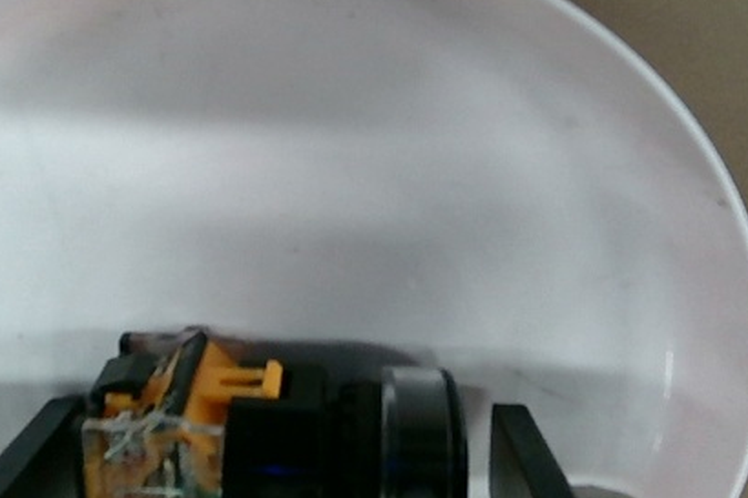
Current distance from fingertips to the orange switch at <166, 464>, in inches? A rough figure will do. Approximately 2 inches.
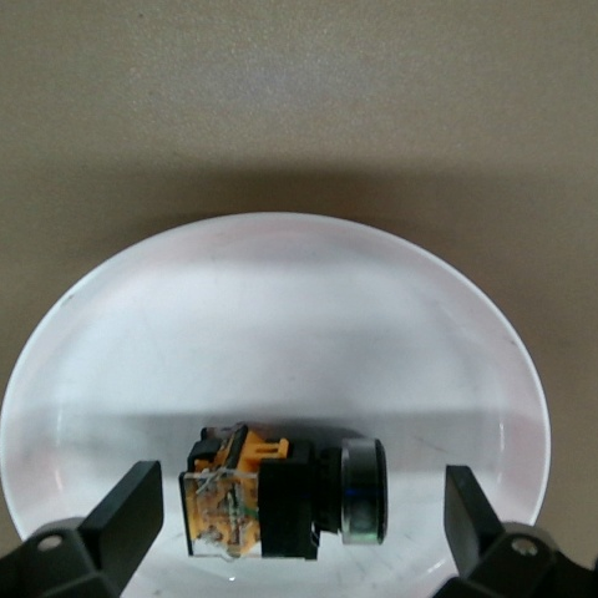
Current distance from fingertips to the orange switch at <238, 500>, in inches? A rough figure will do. Approximately 1 inch.
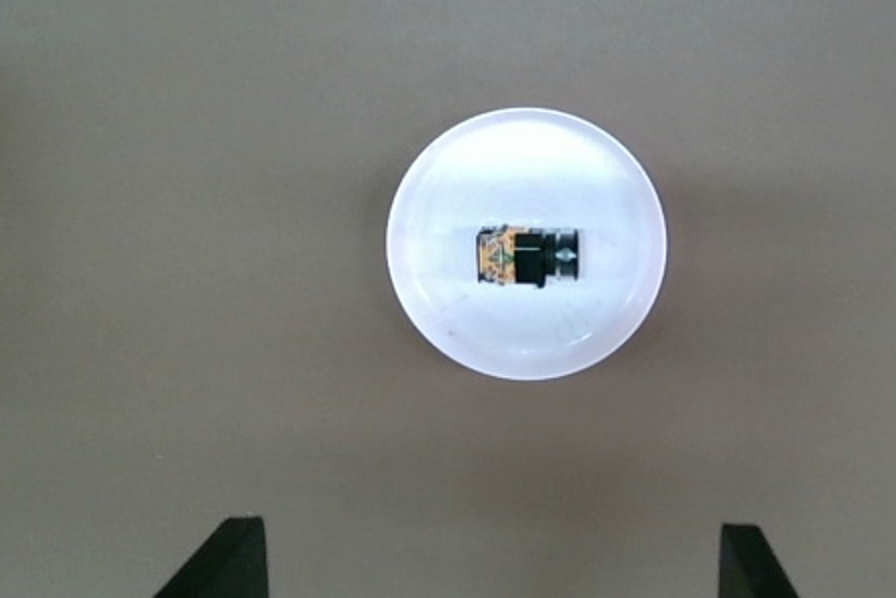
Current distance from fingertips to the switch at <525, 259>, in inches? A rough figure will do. Approximately 14 inches.
